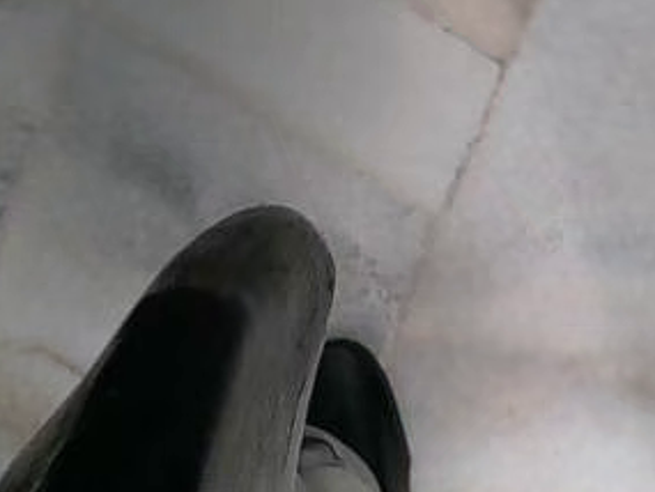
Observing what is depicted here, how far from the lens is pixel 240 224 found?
0.093m

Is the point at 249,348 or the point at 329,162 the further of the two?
the point at 329,162

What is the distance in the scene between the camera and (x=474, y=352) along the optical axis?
610 mm

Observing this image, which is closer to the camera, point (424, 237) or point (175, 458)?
point (175, 458)

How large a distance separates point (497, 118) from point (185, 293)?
21.48 inches

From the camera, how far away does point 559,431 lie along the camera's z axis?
2.003 feet

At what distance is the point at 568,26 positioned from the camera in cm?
59.3

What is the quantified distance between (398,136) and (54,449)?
1.819 ft

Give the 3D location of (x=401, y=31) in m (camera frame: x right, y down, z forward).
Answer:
(0.050, -0.142, 0.605)

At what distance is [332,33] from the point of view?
0.610 metres

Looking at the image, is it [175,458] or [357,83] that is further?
[357,83]

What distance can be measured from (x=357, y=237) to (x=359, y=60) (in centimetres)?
11.6

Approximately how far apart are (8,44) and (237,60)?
15.4 cm

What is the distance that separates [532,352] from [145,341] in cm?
55.9

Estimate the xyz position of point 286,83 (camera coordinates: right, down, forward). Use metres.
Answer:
(-0.026, -0.107, 0.614)

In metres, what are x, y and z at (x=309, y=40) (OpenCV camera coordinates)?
(-0.011, -0.136, 0.612)

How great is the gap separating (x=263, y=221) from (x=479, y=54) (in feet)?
1.745

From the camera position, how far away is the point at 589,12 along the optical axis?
59.1 cm

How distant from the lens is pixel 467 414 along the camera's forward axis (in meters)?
0.615

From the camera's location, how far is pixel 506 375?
609 mm

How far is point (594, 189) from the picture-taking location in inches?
23.43
